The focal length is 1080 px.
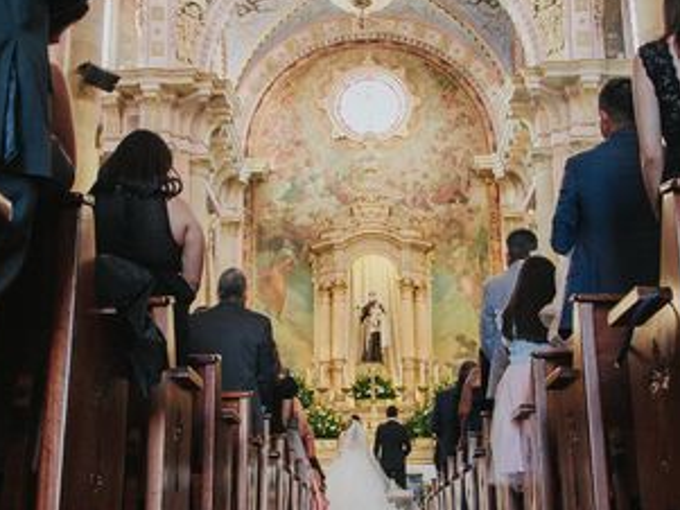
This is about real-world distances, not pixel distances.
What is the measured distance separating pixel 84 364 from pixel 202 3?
11909 millimetres

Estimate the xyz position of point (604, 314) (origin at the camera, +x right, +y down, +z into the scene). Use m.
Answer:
(0.73, 0.16, 2.97)

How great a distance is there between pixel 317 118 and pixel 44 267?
15759 millimetres

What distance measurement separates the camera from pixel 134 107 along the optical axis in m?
12.9

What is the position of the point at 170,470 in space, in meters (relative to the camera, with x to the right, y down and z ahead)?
(-0.51, 0.64, 3.25)

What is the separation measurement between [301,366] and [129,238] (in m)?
13.7

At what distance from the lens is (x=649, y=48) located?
2.77m

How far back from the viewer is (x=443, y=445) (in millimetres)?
8031

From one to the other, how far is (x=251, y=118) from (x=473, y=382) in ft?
39.3

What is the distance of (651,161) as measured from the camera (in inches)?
109

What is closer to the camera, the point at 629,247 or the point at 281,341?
the point at 629,247

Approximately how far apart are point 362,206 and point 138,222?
545 inches

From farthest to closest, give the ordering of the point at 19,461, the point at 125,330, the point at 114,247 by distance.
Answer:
the point at 114,247
the point at 125,330
the point at 19,461

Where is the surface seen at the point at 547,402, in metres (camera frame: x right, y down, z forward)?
(0.71, 0.50, 3.70)

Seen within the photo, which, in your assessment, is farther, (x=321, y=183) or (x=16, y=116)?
(x=321, y=183)

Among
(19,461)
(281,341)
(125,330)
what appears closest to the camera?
(19,461)

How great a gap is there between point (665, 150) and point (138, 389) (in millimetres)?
1534

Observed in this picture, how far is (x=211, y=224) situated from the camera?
48.6 feet

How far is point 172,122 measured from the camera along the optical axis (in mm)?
12919

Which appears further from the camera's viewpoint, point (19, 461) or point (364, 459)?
point (364, 459)

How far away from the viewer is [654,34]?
7.48 meters

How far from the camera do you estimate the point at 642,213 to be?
3538 millimetres

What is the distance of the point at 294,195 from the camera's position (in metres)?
17.8
